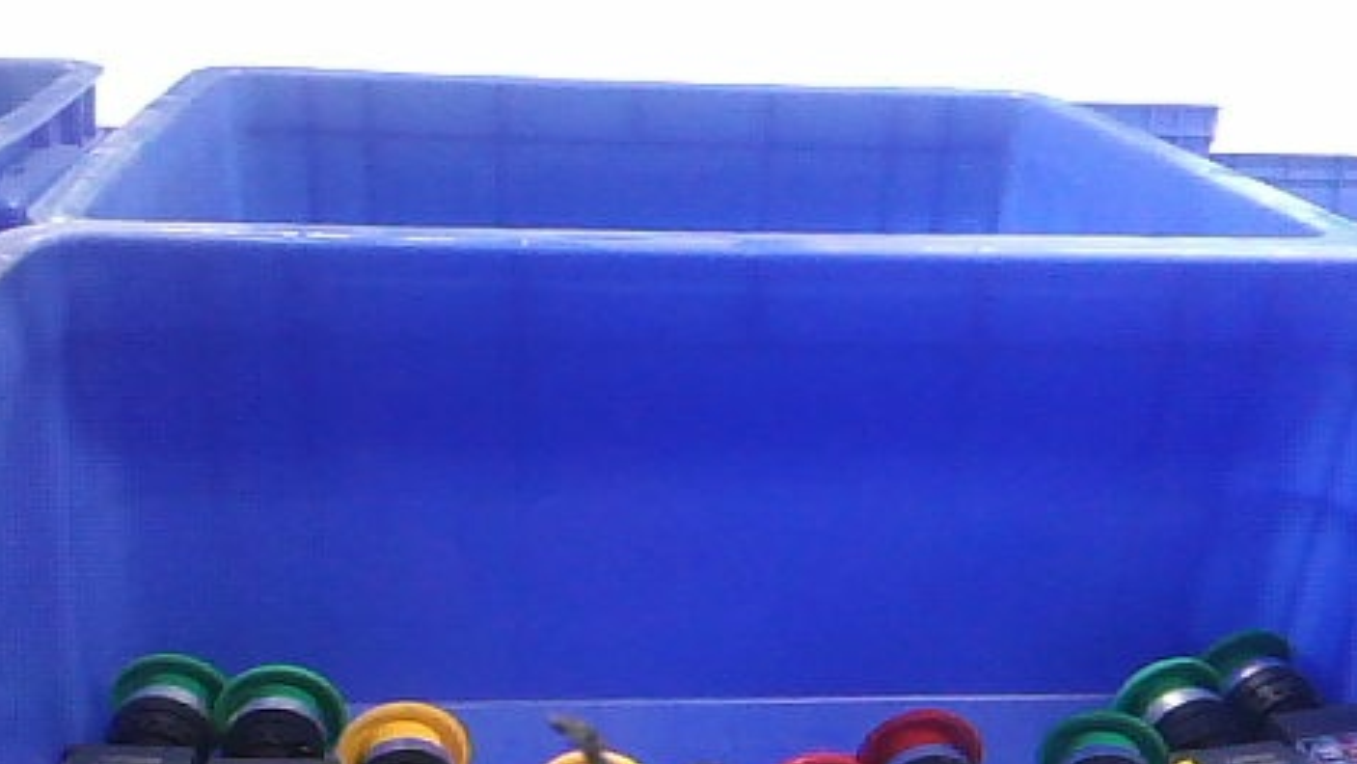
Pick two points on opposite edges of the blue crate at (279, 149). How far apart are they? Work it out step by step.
Actual span ≈ 42.2 cm
Opposite edges: (103, 146), (1194, 161)
Apparent span = √((1194 - 103)² + (161 - 146)²) = 1091 px
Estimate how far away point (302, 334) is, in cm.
41.3
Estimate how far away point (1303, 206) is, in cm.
49.9
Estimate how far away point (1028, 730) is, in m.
0.477
